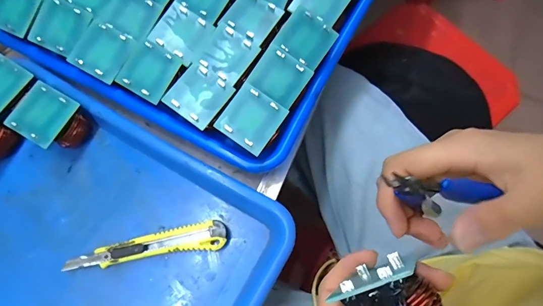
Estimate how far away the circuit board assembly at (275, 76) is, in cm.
28.8
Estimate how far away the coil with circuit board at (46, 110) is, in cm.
31.0
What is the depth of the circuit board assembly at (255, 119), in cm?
27.8
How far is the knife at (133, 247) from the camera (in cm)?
29.2
